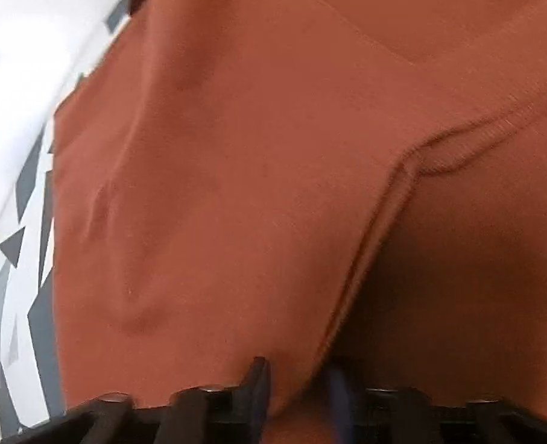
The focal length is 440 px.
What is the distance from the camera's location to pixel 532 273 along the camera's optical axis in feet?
0.402

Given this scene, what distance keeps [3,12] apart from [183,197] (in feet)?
1.616

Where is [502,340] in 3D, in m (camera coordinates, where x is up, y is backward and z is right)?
(-0.037, -0.125, 0.072)

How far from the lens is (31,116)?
584 mm

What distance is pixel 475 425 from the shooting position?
76mm

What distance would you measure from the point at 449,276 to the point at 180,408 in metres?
0.097

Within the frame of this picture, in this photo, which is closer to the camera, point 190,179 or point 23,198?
point 190,179

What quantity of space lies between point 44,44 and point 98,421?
0.609m

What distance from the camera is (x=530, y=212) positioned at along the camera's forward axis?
125 millimetres

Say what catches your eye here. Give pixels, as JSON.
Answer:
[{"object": "garment", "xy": [321, 112]}]

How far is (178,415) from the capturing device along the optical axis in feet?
0.269

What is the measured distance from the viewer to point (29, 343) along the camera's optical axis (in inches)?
16.50

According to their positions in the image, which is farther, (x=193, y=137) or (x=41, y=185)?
(x=41, y=185)

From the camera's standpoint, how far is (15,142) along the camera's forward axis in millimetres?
594

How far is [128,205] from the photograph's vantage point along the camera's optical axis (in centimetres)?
23.2

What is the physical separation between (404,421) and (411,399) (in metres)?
0.010

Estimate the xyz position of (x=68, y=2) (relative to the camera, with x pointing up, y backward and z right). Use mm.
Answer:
(302, -513, -280)

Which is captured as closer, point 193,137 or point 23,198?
point 193,137
